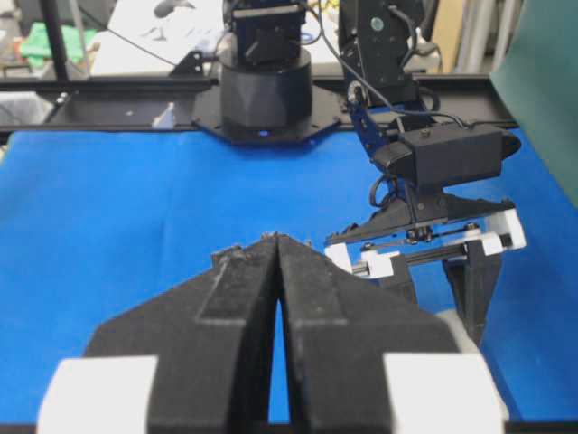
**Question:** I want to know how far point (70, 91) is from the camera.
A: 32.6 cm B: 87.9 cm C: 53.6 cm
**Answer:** B: 87.9 cm

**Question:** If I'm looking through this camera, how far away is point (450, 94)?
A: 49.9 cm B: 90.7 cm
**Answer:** B: 90.7 cm

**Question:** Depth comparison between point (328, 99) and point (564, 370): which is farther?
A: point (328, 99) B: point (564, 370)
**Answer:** A: point (328, 99)

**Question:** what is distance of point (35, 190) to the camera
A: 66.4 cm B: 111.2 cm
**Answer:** A: 66.4 cm

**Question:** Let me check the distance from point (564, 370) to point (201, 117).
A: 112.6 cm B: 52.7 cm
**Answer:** B: 52.7 cm

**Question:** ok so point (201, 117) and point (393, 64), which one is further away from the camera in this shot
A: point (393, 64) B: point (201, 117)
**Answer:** B: point (201, 117)

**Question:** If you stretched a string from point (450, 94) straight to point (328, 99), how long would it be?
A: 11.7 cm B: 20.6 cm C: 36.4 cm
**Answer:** B: 20.6 cm

